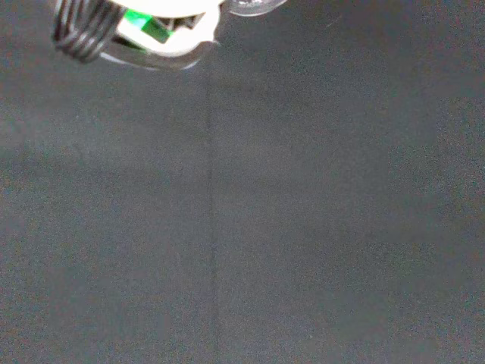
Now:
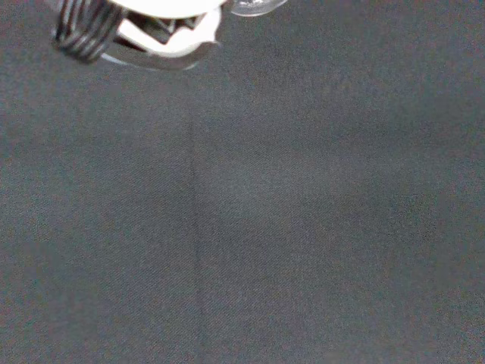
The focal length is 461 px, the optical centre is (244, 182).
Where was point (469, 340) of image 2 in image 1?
[382, 323]
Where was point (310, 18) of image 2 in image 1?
[293, 96]
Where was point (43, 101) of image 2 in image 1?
[117, 145]
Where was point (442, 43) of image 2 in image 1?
[382, 120]
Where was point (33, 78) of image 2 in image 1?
[111, 128]
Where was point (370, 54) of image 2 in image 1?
[332, 124]
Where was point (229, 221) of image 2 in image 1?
[233, 234]
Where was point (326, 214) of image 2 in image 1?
[296, 233]
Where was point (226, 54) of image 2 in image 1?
[236, 118]
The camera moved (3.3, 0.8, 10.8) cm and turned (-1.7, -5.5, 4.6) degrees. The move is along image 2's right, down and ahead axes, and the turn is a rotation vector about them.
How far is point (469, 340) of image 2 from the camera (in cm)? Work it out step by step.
Match in image 1: (382, 323)
Lens distortion: small
Without the rotation = (382, 323) rotated by (1.7, 5.5, -4.6) degrees = (441, 299)
Shift in y = 299 - 340 = -41 px
Pixels from centre = 299 - 182 = 117 px
Depth = (focal length * move down - pixels from centre * move ahead) / shift = (461 * 0.8 - 117 * 10.8) / (-41) = (368.8 - 1263.6) / (-41) = -894.8 / (-41) = 21.8 cm
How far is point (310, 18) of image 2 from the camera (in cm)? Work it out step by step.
Match in image 1: (293, 96)
Lens distortion: small
Without the rotation = (293, 96) rotated by (1.7, 5.5, -4.6) degrees = (331, 75)
Shift in y = 75 - 18 = 57 px
Pixels from centre = 75 - 182 = -107 px
Depth = (focal length * move down - pixels from centre * move ahead) / shift = (461 * 0.8 - (-107) * 10.8) / 57 = (368.8 - (-1155.6)) / 57 = 1524.4 / 57 = 26.7 cm
